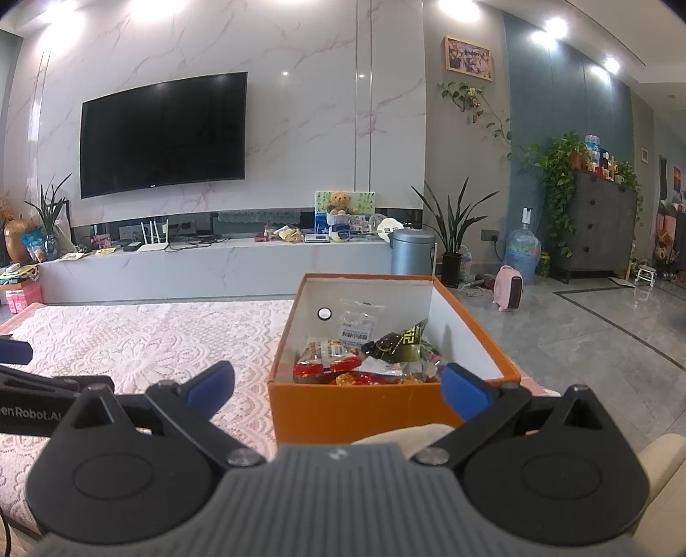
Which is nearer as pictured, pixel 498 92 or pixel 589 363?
pixel 589 363

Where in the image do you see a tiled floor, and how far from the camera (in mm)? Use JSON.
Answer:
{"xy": [579, 325], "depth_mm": 1494}

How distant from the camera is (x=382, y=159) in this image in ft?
6.575

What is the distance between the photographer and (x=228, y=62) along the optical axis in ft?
5.206

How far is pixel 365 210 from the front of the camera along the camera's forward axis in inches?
81.03

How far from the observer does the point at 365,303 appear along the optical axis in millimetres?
521

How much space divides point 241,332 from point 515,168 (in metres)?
2.499

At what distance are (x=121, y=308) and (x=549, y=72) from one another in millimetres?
3371

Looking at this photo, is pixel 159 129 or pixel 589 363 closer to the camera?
pixel 589 363

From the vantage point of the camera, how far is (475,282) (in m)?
2.152

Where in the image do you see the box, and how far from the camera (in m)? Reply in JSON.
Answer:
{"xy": [356, 407], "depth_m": 0.229}

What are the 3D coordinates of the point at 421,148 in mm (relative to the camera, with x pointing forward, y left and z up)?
(2020, -555, 978)

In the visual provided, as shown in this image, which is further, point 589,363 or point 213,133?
point 213,133

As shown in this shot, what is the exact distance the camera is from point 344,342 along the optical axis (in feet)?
1.592

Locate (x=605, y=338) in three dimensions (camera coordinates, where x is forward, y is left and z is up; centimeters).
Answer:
(132.5, -146.8, -26.9)

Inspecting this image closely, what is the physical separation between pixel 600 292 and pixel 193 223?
10.366 ft

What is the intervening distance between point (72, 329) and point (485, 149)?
8.425 feet

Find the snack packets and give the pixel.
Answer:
(371, 351)

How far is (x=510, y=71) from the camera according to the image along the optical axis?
190.9cm

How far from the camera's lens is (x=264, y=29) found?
5.044 ft
